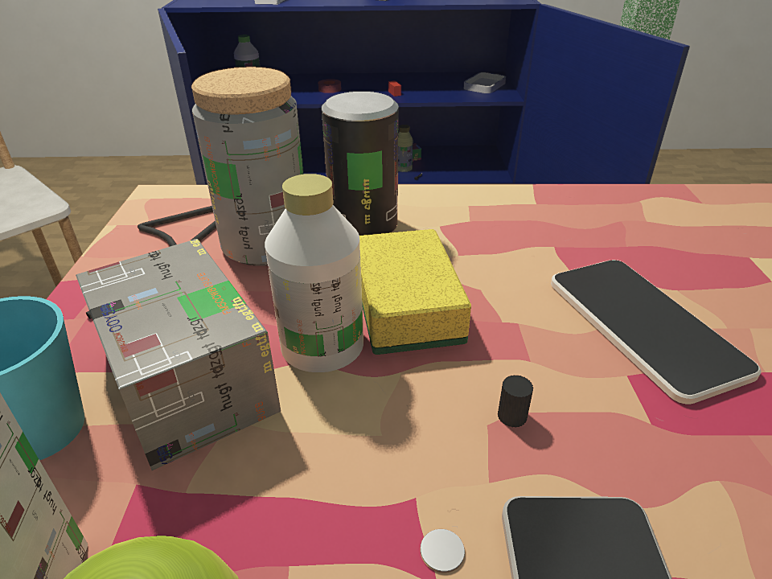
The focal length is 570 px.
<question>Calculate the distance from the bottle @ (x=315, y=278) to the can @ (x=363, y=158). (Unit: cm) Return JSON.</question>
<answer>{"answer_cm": 17.1}</answer>
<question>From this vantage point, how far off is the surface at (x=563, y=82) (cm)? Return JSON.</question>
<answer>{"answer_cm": 133.2}</answer>
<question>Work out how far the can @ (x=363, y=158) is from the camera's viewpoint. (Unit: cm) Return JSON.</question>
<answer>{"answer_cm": 48.3}</answer>
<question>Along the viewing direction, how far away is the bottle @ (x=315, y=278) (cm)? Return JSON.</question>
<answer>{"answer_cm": 35.0}</answer>
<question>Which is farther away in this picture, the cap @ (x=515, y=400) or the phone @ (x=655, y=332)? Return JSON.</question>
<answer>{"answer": "phone"}</answer>
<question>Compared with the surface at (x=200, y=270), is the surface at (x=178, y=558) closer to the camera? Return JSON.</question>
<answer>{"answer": true}</answer>
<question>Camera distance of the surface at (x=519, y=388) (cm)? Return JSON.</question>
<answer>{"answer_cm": 34.6}</answer>
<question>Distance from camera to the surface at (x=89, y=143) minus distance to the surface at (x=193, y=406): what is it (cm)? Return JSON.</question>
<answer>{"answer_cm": 259.3}</answer>
